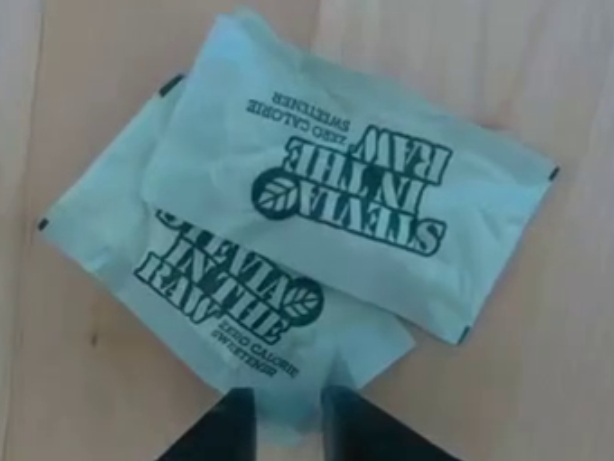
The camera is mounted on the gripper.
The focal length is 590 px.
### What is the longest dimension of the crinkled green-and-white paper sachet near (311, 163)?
About 61 mm.

